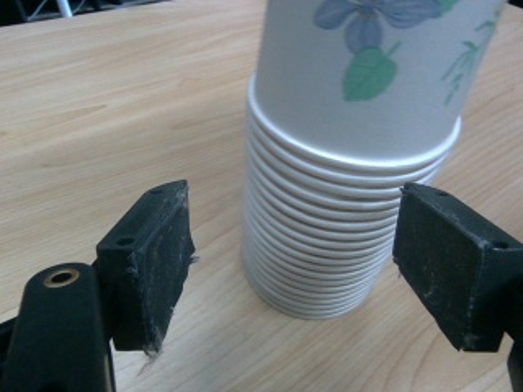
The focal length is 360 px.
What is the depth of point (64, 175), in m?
0.23
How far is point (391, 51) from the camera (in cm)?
7.9
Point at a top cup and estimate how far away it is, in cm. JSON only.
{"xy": [368, 66], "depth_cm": 8.2}
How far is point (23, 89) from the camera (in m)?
0.29
